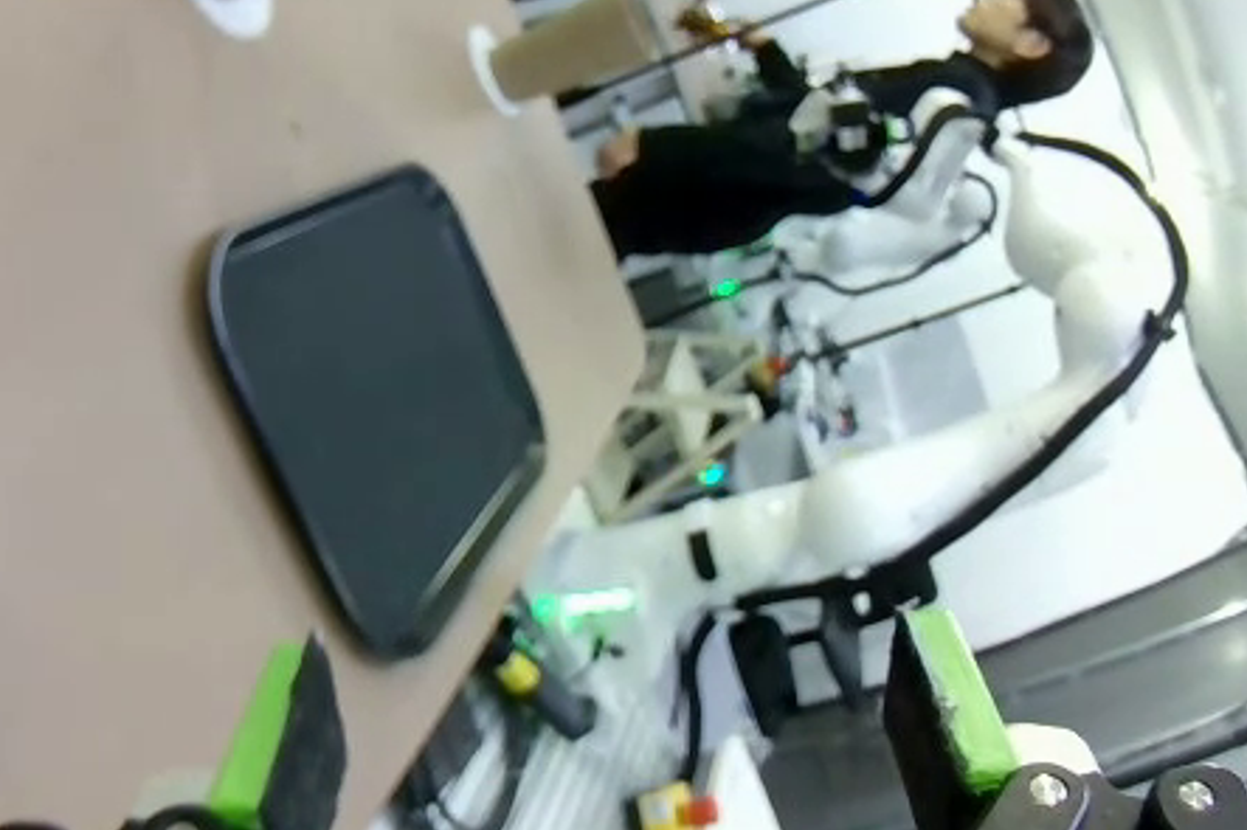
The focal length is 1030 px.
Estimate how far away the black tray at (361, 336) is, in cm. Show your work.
True span ≈ 26.1 cm
Opposite edges: (304, 207), (466, 585)
Apparent span = √((466 - 304)² + (585 - 207)²) = 411 px
Depth = focal length × true span / apparent span = 1030 × 26.1 / 411 = 65.4 cm
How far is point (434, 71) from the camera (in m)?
0.89
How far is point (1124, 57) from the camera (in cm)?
308.7
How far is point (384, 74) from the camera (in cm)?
79.6
